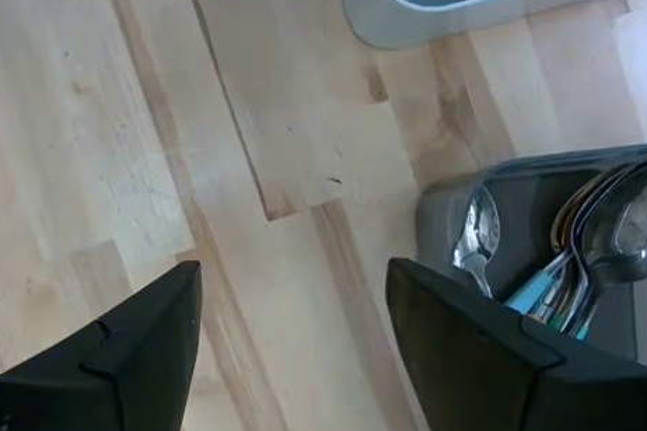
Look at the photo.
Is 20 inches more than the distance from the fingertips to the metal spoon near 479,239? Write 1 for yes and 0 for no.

1

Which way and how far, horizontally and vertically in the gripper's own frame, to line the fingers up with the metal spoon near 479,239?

right by 4.1 inches; down by 1.8 inches

